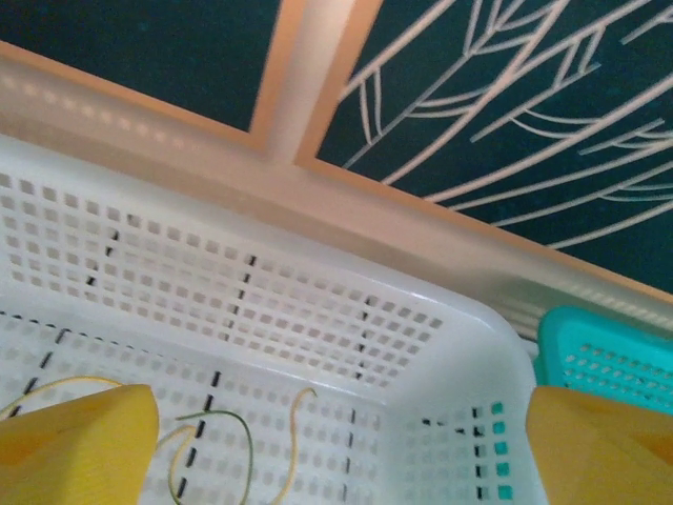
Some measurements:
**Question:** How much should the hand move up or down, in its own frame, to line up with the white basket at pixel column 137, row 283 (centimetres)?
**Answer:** down by 5.4 cm

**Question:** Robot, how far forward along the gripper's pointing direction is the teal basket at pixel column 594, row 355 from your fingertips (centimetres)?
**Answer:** around 15.8 cm

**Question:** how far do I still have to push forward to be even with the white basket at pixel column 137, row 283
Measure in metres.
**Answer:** around 0.145 m

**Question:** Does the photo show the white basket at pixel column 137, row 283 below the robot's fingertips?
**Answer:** no

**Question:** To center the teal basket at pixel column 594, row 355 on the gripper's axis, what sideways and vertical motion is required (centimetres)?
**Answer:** right by 17.9 cm, down by 11.8 cm

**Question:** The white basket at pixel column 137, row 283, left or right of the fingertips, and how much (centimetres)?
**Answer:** left by 12.1 cm

